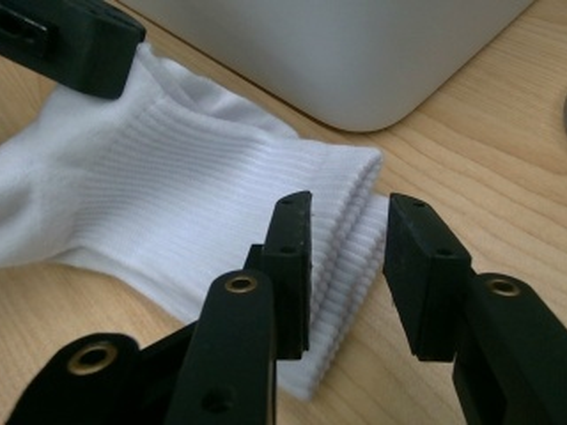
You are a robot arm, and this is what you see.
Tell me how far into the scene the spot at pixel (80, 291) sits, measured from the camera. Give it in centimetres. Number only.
16.3
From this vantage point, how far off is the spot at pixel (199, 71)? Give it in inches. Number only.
9.0
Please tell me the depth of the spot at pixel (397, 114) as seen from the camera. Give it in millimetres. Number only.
172
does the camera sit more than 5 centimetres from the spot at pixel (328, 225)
yes
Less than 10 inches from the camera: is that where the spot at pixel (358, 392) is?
yes
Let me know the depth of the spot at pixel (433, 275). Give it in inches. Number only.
2.8
